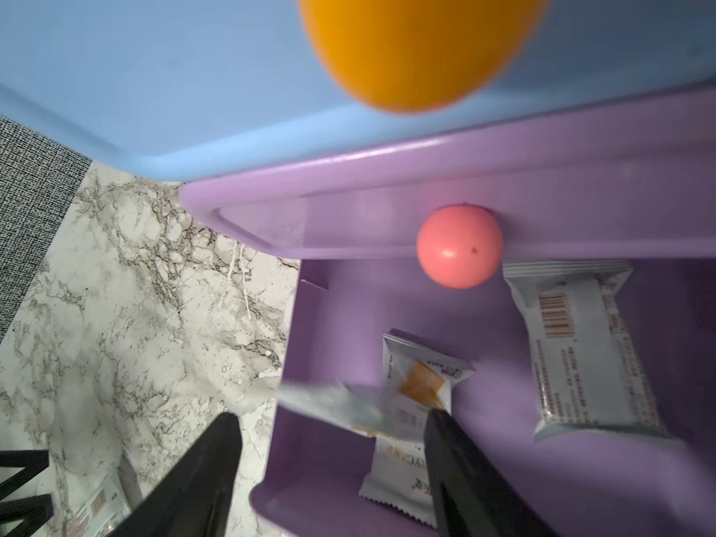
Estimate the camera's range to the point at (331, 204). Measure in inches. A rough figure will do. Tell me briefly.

4 inches from the camera.

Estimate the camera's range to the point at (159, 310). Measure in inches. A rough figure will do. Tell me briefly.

12 inches from the camera.

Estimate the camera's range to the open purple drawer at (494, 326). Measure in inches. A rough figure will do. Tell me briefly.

7 inches from the camera.

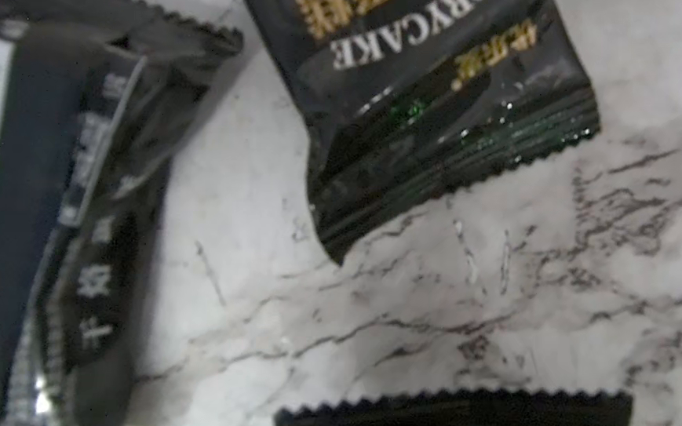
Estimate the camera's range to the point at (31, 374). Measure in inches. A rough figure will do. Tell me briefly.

4 inches from the camera.

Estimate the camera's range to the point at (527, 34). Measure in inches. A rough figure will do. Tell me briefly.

3 inches from the camera.

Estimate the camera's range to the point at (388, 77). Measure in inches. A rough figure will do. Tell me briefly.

3 inches from the camera.

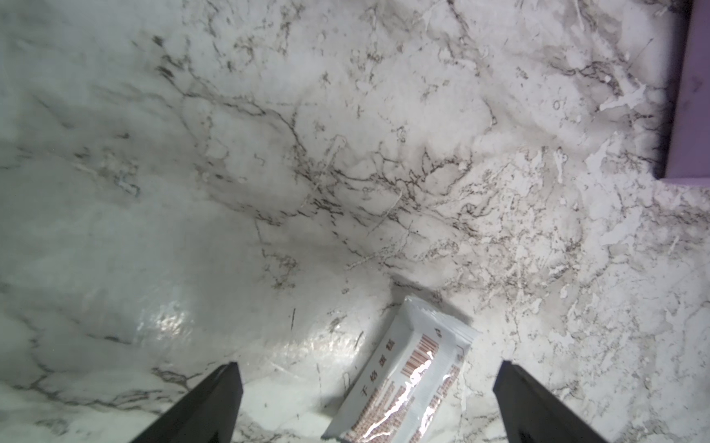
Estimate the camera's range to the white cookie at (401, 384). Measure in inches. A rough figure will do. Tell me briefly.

5 inches from the camera.

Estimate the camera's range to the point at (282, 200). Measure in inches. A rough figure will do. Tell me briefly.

5 inches from the camera.

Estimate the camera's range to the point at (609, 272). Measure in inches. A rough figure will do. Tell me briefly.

7 inches from the camera.

